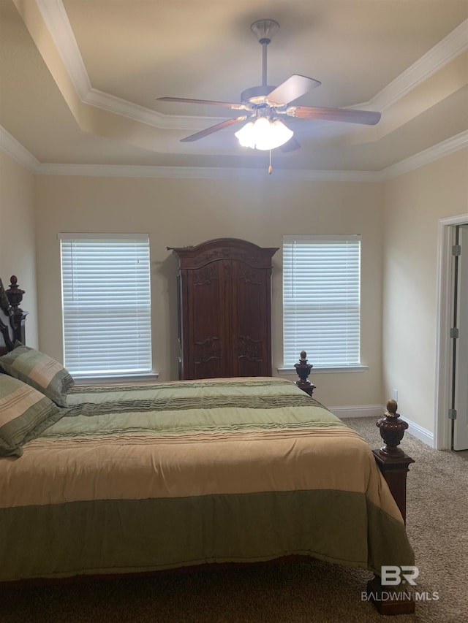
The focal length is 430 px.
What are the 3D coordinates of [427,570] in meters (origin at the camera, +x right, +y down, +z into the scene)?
(1.05, 1.41, 2.32)

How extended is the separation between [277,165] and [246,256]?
1.10 m

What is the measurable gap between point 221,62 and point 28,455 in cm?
268

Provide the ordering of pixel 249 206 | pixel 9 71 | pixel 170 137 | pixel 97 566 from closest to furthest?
pixel 97 566, pixel 9 71, pixel 170 137, pixel 249 206

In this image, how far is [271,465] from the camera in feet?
6.48

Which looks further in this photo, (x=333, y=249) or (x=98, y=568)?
(x=333, y=249)

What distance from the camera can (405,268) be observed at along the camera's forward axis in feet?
14.8

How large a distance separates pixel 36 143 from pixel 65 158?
44cm

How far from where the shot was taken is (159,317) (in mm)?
4645

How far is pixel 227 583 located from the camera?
2188mm

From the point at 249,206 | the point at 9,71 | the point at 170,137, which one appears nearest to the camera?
the point at 9,71

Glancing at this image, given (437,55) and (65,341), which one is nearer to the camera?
(437,55)

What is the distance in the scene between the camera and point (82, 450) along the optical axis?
199cm

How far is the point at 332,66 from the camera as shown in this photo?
2.96 metres

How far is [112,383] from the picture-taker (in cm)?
457

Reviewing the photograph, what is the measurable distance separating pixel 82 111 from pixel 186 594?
3.37m

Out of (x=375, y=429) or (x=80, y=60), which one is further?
(x=375, y=429)

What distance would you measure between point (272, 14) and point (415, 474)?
11.2 feet

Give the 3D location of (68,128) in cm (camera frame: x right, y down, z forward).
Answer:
(-130, -144, 336)

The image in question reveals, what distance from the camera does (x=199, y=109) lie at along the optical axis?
372 centimetres

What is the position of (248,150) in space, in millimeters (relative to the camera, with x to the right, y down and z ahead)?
(144, -1549, 4090)

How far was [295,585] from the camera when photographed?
2172mm

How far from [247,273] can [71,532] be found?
2.88 metres
